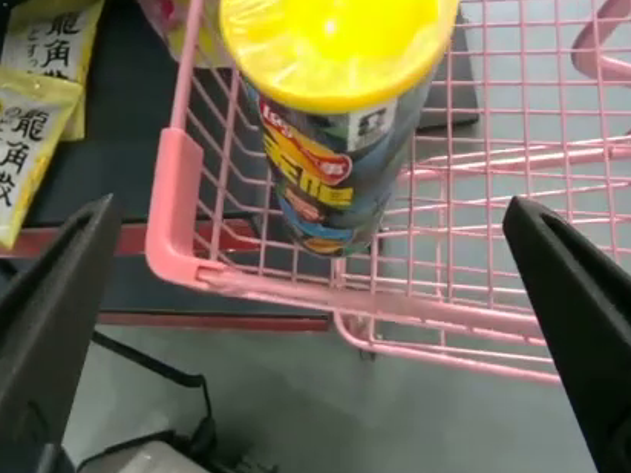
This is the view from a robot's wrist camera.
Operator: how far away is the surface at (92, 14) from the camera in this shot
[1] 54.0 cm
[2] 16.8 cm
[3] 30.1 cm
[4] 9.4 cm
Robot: [1]
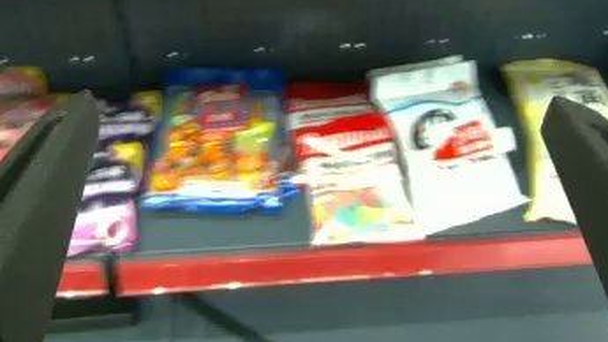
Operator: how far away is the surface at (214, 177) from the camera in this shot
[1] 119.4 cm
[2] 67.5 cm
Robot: [2]
